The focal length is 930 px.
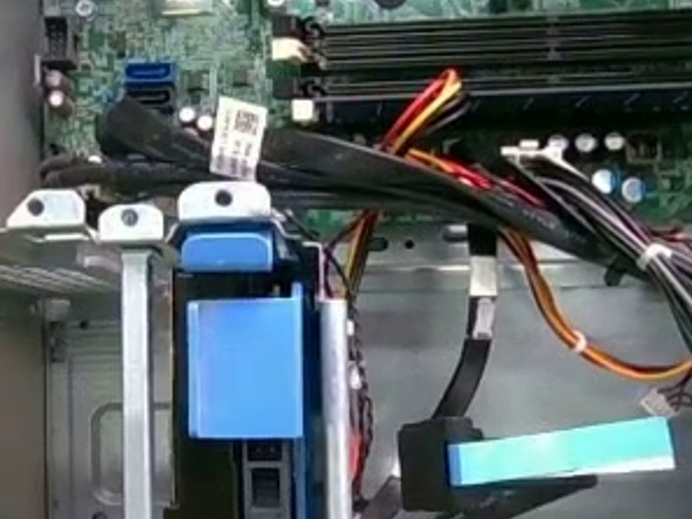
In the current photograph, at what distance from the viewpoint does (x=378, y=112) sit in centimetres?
30.2

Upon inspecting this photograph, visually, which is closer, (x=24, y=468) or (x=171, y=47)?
(x=24, y=468)

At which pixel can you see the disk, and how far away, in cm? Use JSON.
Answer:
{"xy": [243, 361], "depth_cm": 17.0}

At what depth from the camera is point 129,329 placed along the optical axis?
173 mm

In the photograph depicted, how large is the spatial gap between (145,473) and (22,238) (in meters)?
0.054

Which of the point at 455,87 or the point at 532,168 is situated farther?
the point at 532,168

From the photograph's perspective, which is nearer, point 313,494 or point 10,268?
point 313,494

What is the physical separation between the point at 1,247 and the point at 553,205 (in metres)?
0.150

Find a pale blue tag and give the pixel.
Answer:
(560, 450)

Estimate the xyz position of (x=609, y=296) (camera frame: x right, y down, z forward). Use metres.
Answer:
(0.089, 0.013, 0.330)

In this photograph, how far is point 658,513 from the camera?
1.066ft

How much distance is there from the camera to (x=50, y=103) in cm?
30.8

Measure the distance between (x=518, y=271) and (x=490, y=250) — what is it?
0.063 m

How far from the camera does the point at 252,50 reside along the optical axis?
318mm

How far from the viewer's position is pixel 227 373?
17.0 centimetres

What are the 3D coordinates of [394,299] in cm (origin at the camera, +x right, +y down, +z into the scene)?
(1.6, 1.4, 32.8)

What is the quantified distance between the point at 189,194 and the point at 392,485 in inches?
5.34

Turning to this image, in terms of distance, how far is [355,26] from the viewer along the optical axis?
12.45 inches

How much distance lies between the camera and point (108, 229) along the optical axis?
0.560ft
